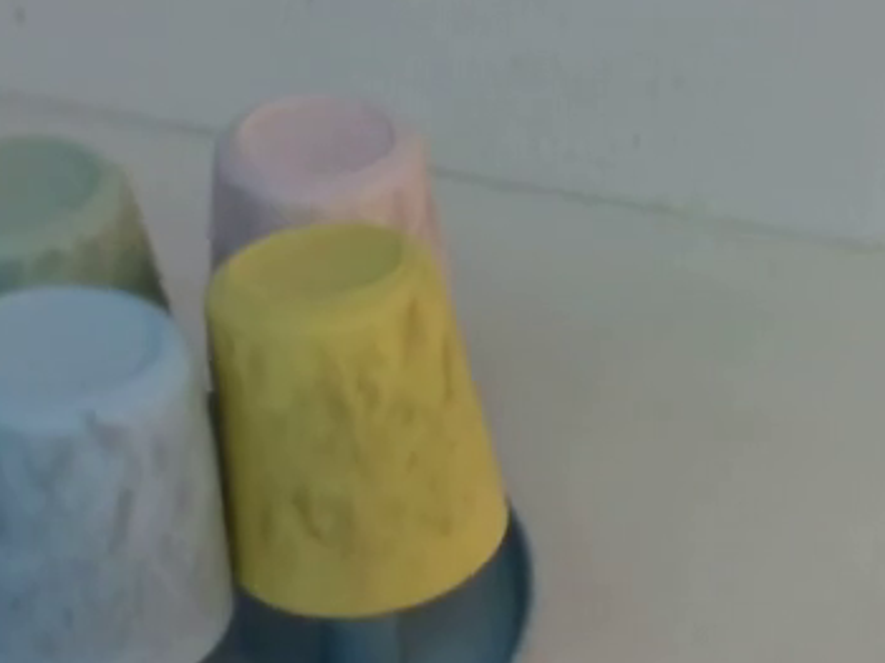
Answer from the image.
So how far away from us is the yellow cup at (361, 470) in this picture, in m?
0.380 m
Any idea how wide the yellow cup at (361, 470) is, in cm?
6.5 cm
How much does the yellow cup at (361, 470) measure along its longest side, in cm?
10.1 cm
